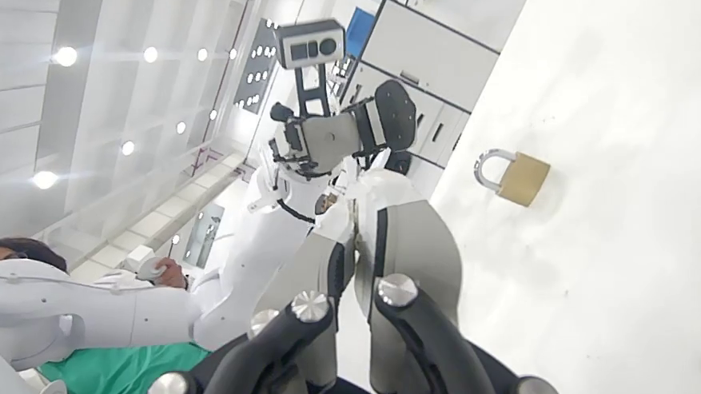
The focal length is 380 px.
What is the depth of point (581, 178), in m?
0.289
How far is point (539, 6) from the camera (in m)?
0.495
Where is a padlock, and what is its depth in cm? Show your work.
Pixel: (522, 181)
Opposite edges: (499, 196), (518, 153)
Span in the image = √((518 − 499)² + (196 − 153)²) = 47 px
True span ≈ 4.2 cm
Depth = focal length × true span ÷ span in the image = 380 × 4.2 ÷ 47 = 34.0 cm
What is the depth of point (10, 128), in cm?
329.0
